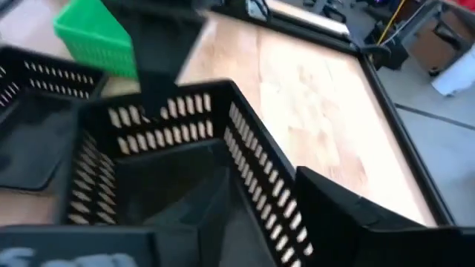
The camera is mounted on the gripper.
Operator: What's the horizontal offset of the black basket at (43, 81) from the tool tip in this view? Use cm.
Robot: left: 24.9
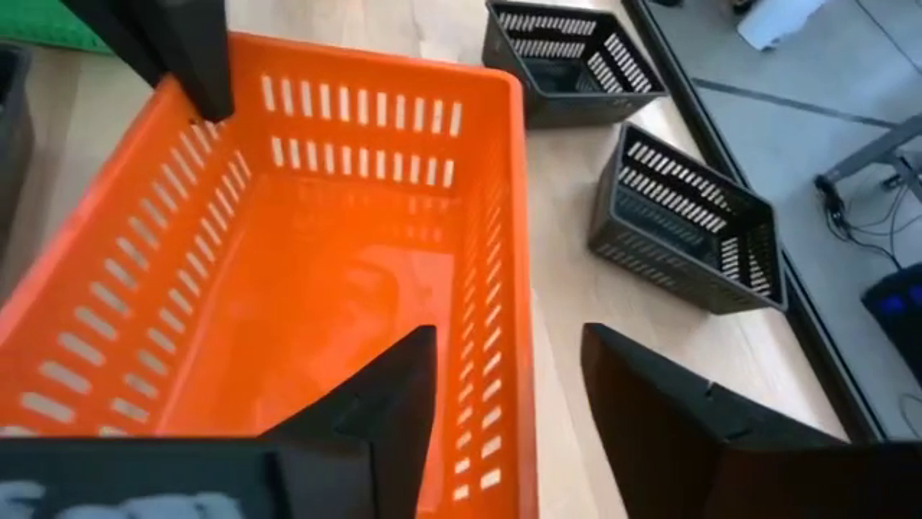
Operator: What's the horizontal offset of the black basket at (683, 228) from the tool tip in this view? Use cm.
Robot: right: 18.7
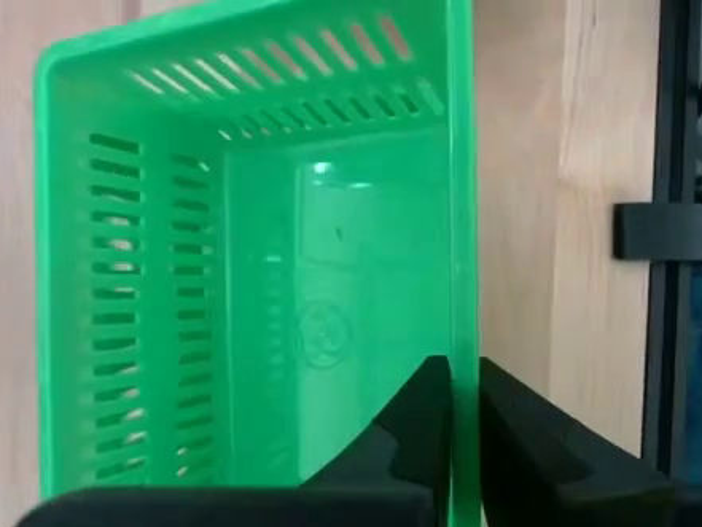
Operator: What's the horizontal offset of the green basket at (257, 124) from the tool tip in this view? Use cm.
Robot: left: 6.1
